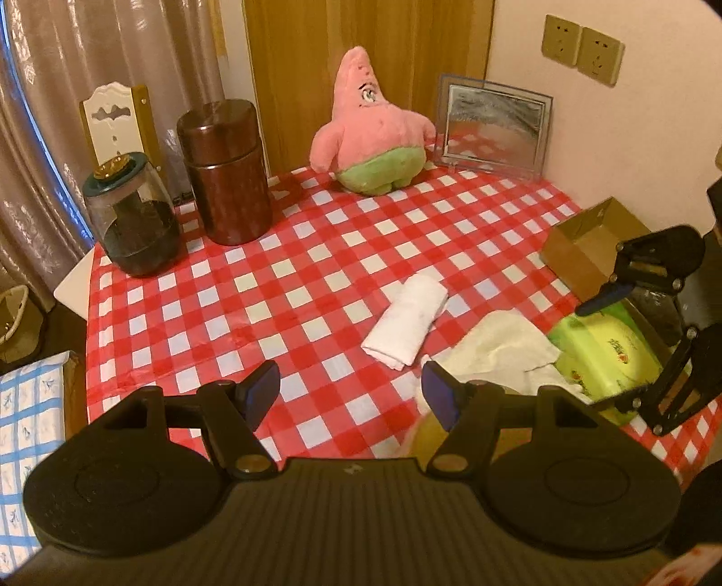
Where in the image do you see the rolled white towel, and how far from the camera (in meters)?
[406,326], 0.367 meters

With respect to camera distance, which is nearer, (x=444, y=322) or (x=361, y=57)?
(x=444, y=322)

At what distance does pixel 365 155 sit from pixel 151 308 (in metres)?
0.379

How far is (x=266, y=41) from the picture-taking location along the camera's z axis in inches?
16.07

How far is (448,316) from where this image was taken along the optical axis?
394 millimetres

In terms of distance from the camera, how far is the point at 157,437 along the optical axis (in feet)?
0.198

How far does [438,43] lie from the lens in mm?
521

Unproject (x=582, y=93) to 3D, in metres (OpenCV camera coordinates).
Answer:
(0.415, -0.346, 0.426)

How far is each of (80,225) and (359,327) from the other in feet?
4.967

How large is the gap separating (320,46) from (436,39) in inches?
9.52

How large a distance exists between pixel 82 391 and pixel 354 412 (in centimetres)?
80.7

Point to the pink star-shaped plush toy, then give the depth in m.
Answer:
(374, 144), 0.467 m

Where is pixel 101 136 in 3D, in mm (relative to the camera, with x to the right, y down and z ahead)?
(-822, -489, 792)

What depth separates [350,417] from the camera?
1.066ft

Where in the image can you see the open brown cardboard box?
[582, 243]

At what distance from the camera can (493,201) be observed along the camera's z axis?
1.758ft

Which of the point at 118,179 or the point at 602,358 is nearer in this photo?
the point at 602,358

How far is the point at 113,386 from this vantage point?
1.067 ft

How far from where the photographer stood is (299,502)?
4.8cm
